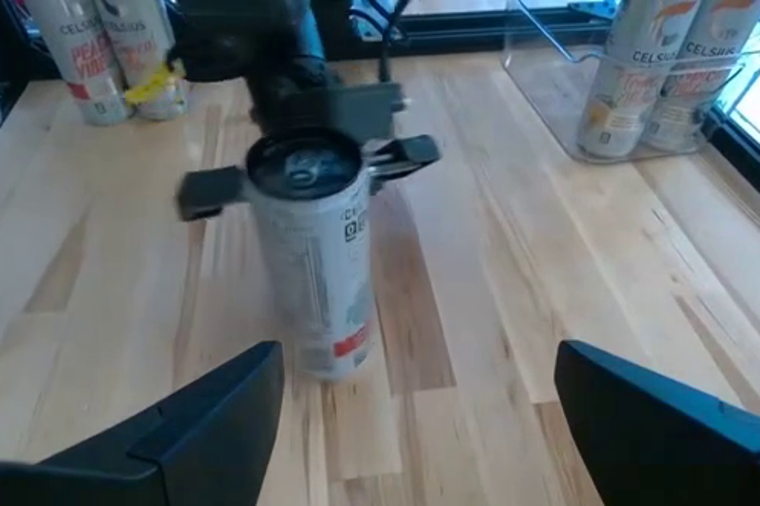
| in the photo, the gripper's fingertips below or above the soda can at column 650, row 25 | below |
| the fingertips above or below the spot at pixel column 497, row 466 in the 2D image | above |
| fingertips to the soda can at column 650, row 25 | 20.0 centimeters to the right; 10.5 centimeters up; 33.5 centimeters forward |
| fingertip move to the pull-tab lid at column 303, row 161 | 4.8 centimeters to the left; 2.3 centimeters up; 15.1 centimeters forward |
